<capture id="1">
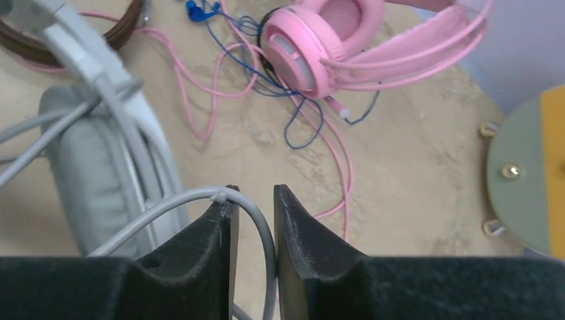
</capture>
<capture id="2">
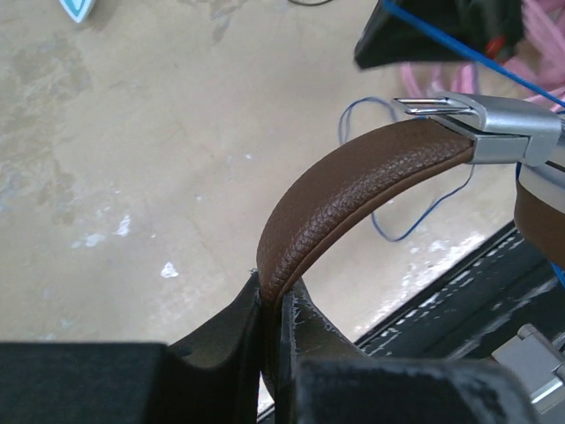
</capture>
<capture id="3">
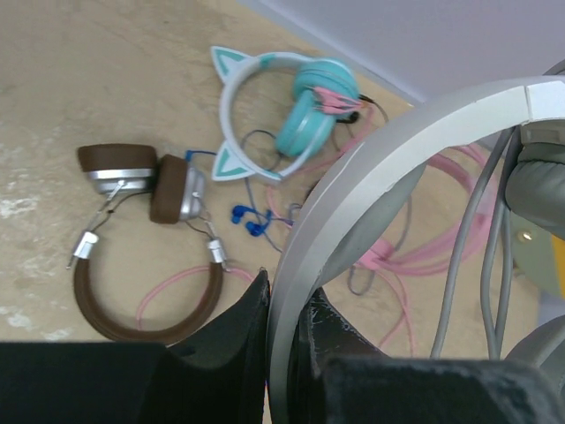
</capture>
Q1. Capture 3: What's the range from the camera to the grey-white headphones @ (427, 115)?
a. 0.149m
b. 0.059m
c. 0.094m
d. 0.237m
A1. c

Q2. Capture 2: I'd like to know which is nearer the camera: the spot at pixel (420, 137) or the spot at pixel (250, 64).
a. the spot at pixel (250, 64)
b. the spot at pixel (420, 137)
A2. b

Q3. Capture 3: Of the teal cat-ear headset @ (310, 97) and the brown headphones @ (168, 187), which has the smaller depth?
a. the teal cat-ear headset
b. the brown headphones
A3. b

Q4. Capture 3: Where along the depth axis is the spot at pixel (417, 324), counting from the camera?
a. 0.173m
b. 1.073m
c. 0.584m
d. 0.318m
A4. c

